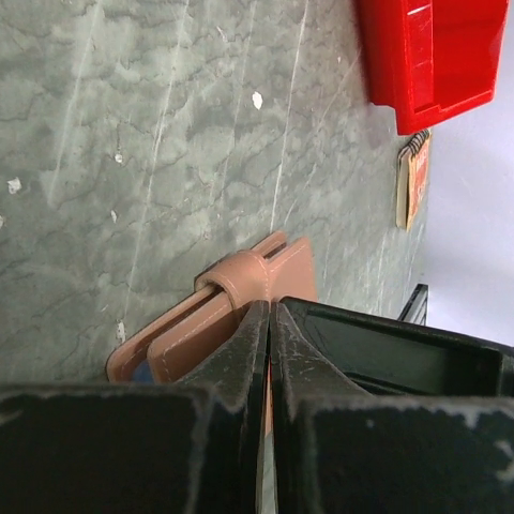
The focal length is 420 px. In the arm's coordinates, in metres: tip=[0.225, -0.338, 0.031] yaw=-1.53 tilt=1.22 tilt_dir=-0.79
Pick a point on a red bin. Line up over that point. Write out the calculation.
Red bin: at (408, 43)
Spot straight below the gripper: (220, 303)
Error right in the image ~ 0.140 m
Error up in the image ~ 0.124 m
Image right, in the arm's axes = (cos(yaw), sin(yaw)) = (cos(-1.53), sin(-1.53)) = (0.041, -0.999)
Image up, in the arm's axes = (-sin(yaw), cos(yaw)) = (0.999, 0.041)
Move = error right * image right + error up * image up = 0.140 * (0.041, -0.999) + 0.124 * (0.999, 0.041) = (0.130, -0.135) m
Goal = tip + move = (0.225, -0.338) + (0.130, -0.135) = (0.355, -0.473) m
Distance to move = sqrt(0.130**2 + (-0.135)**2) = 0.187 m
Already lined up (within 0.02 m)? 0.187 >= 0.02, so no
